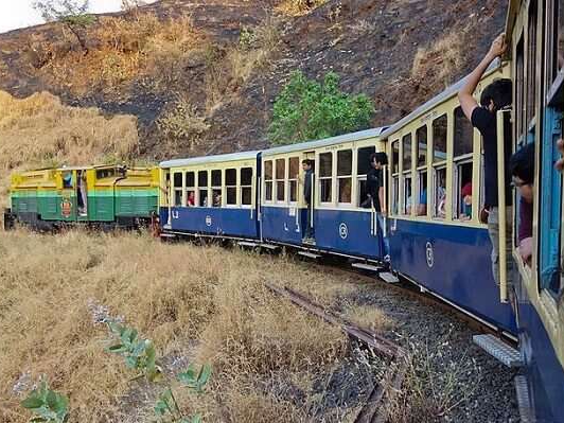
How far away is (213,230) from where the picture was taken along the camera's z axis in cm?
1732

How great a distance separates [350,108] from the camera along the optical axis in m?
19.9

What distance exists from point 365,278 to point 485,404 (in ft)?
21.2

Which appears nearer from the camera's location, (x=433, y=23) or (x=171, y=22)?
(x=433, y=23)

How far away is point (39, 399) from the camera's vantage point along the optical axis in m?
3.08

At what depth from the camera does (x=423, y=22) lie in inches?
1018

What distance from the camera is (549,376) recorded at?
8.33 ft

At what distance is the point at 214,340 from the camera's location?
7568 mm

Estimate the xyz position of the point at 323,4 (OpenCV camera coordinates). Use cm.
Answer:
(210, -1040, 3575)

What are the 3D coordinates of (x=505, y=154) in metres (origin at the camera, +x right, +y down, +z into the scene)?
(1.46, -0.37, 4.66)

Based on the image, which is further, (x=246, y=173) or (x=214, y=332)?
(x=246, y=173)

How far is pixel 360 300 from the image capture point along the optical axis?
932 cm

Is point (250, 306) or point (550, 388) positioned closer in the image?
point (550, 388)

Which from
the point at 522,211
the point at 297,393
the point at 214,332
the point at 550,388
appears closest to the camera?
the point at 550,388

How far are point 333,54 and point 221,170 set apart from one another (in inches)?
570

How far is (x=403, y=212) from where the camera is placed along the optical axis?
8.77 m

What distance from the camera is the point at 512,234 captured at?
4558 millimetres

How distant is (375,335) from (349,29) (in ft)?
86.3

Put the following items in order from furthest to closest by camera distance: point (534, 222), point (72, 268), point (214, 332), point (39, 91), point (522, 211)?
point (39, 91), point (72, 268), point (214, 332), point (522, 211), point (534, 222)

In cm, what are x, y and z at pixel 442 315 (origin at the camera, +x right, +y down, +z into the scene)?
(181, 117, 803)

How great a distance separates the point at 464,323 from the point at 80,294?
6.47m

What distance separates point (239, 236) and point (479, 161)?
432 inches

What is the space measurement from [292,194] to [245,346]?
676cm
